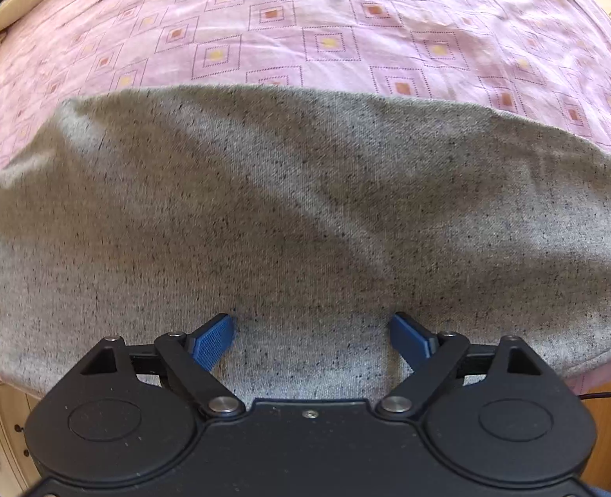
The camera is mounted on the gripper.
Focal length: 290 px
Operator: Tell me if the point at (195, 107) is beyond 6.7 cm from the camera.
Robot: Yes
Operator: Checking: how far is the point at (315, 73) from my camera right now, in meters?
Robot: Its depth is about 0.165 m.
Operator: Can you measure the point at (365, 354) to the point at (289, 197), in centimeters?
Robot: About 8.3 cm, straight-line.
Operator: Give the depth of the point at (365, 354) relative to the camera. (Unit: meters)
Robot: 0.132 m.
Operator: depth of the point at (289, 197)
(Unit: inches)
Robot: Maybe 5.2 in.
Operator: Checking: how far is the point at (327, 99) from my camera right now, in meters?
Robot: Estimated at 0.132 m.
